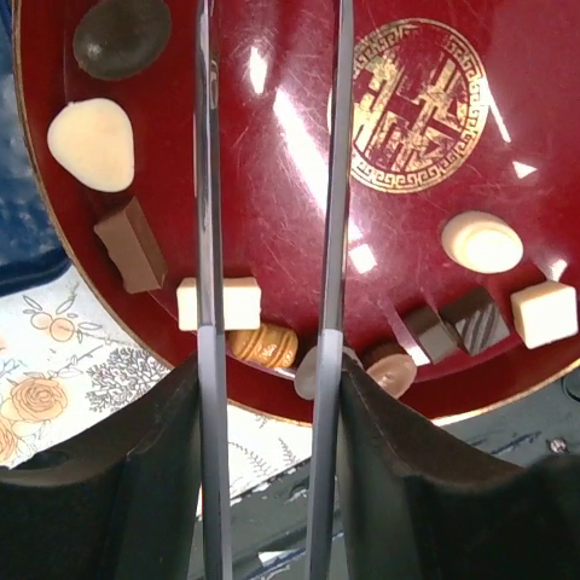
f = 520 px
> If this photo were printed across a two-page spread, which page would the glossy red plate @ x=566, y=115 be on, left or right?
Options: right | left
right
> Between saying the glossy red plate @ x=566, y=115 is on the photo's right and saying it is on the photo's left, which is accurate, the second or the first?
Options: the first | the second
the first
